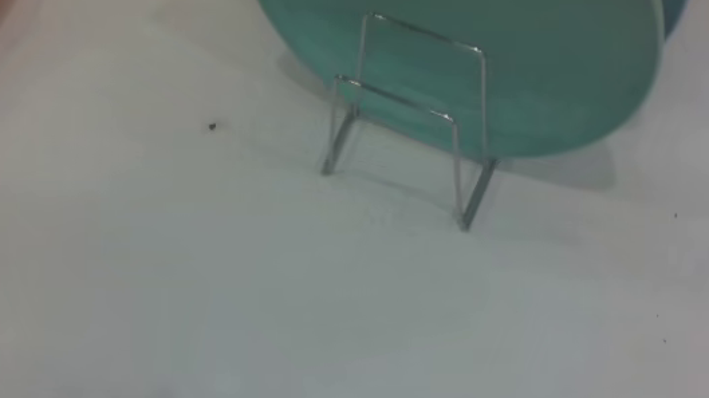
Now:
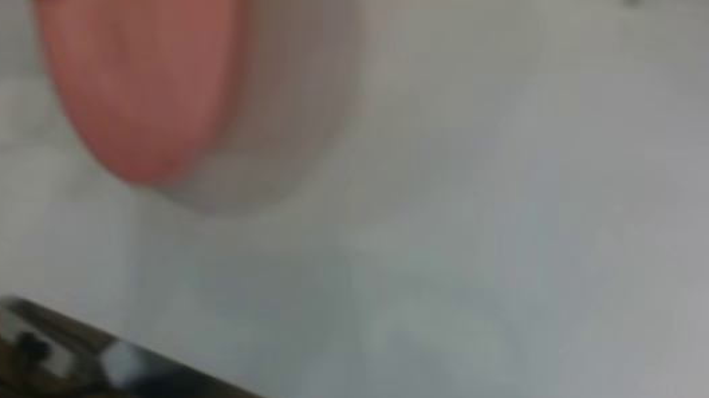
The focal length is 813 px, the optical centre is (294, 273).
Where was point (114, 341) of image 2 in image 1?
out of view
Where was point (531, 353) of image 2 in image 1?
out of view
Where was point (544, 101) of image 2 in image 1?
[250, 235]
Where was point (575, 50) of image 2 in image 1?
[277, 197]
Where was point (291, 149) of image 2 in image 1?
[16, 246]
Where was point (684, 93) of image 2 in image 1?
[355, 244]
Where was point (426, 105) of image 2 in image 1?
[150, 223]
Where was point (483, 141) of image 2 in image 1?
[196, 262]
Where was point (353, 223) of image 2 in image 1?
[71, 322]
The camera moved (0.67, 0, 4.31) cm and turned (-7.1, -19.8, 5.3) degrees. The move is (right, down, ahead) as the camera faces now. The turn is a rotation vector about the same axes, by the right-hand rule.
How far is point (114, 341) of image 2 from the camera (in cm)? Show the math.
Match in image 1: out of view, so can't triangulate
Depth ≈ 49.2 cm
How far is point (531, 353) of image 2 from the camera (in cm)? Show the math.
Match in image 1: out of view, so can't triangulate
Depth ≈ 37.5 cm
